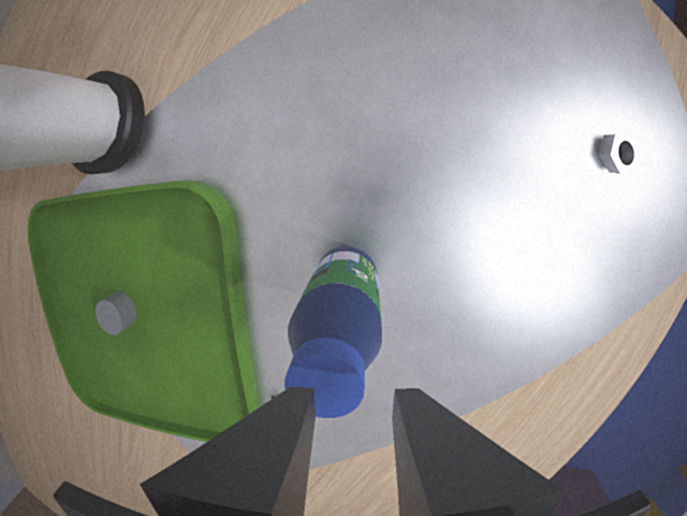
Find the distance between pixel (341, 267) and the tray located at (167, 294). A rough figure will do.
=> 7 inches
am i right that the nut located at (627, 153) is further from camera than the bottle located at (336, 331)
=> Yep
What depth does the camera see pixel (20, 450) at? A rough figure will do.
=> 16 inches
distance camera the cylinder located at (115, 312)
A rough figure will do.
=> 9 inches
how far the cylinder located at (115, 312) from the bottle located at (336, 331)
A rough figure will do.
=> 9 inches
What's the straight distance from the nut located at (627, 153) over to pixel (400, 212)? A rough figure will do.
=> 8 inches
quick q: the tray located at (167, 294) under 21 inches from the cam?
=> Yep
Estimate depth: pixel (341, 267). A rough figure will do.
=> 7 inches
